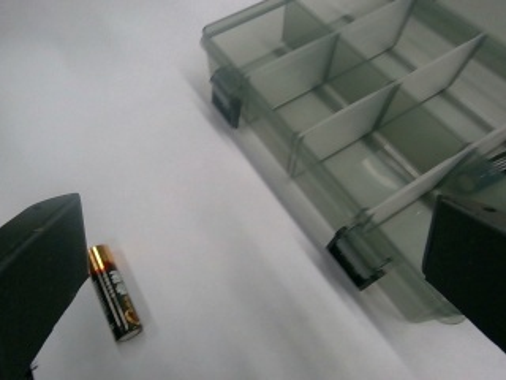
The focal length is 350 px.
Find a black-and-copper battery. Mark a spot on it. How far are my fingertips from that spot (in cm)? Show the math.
Where the fingertips would meet: pixel (247, 209), depth ≈ 11.2 cm
Black-and-copper battery: pixel (106, 276), depth ≈ 17.2 cm
Ahead = object depth - fingertip depth = 17.2 - 11.2 = 6.0 cm
Right of the fingertips ≈ -6.6 cm
Down from the fingertips ≈ 3.7 cm
Distance = √(ahead² + right² + down²) = √(6.0² + (-6.6)² + 3.7²) = 9.7 cm
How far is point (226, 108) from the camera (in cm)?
20.7
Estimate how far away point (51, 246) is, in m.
0.074
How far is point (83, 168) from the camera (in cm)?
22.1
